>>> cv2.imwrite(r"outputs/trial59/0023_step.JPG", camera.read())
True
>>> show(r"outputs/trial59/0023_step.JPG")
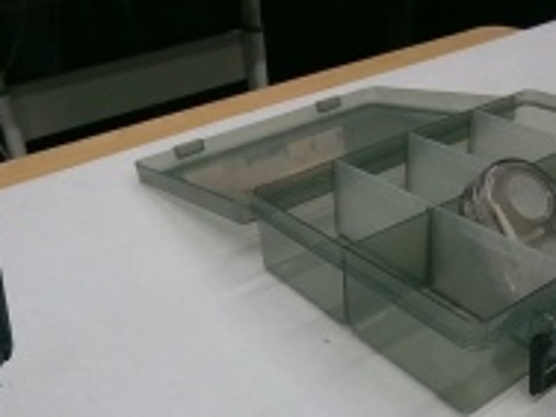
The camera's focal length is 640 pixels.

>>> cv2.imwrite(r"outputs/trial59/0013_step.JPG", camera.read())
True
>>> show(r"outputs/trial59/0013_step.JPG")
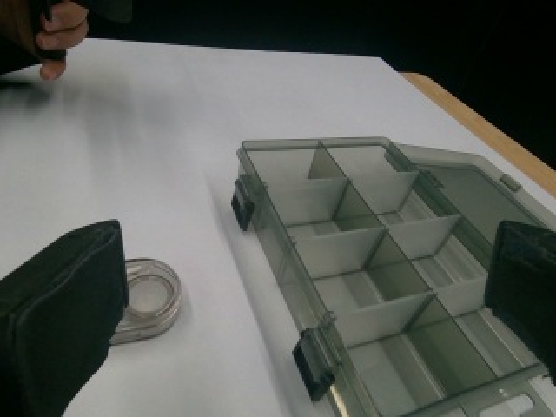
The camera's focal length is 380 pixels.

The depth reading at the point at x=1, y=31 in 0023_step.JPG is 1.55 m.
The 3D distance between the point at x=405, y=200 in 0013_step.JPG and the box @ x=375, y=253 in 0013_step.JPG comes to 0.08 m.
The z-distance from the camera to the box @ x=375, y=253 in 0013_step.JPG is 0.24 m.
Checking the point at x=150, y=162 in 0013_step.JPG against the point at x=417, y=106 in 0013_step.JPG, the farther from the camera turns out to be the point at x=417, y=106 in 0013_step.JPG.
